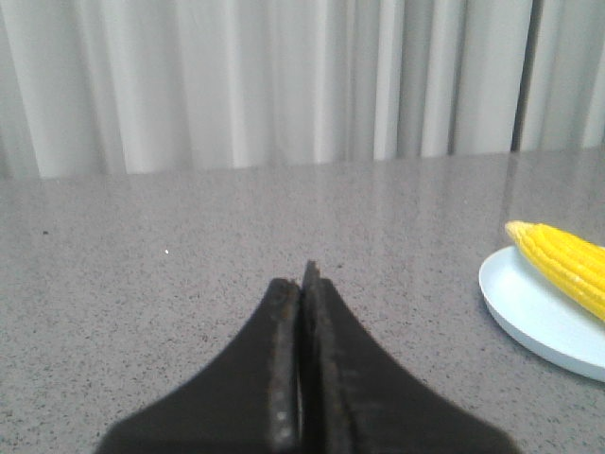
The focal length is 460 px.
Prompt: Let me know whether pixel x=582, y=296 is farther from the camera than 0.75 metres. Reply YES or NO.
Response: NO

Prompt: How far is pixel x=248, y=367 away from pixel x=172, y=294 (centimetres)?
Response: 38 centimetres

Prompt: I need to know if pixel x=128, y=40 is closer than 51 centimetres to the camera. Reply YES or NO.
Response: NO

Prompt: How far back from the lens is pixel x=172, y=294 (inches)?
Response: 17 inches

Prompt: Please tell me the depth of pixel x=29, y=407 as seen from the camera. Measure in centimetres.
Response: 31 centimetres

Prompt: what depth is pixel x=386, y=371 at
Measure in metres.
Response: 0.08 metres

